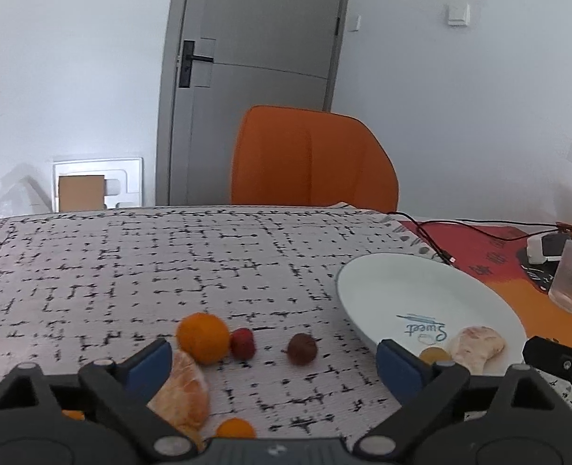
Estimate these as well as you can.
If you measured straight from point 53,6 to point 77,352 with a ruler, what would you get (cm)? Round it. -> They're about 173 cm apart.
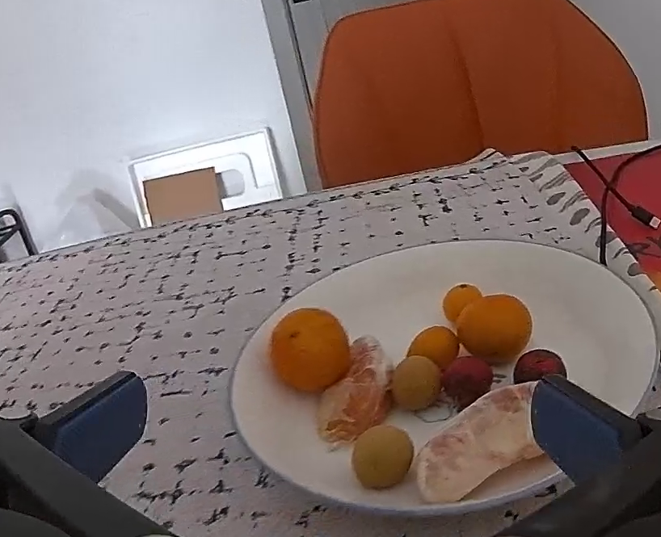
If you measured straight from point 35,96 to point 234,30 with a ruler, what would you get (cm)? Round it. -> They're about 71 cm apart.
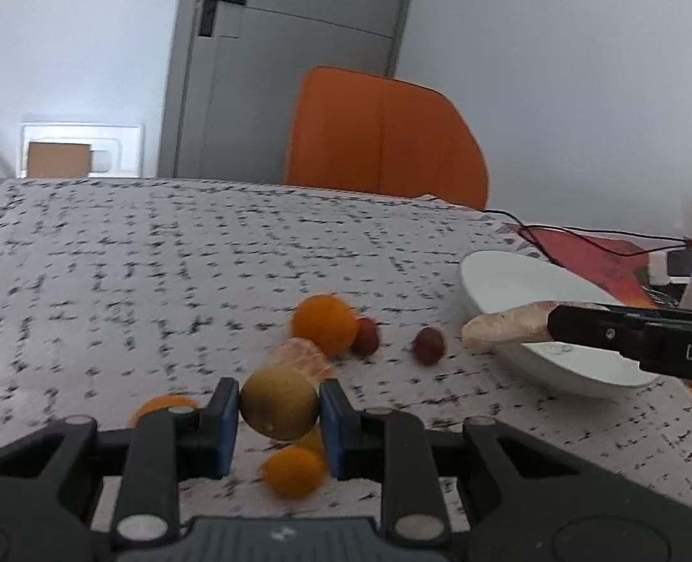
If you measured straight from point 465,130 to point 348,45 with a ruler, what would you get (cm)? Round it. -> They're about 97 cm apart.
